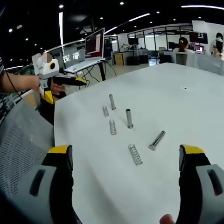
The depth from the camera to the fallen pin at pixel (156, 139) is 0.222 metres.
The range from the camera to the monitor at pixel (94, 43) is 0.667 metres.
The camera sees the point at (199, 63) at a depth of 0.657 metres.
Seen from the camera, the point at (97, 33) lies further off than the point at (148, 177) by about 0.444 metres.
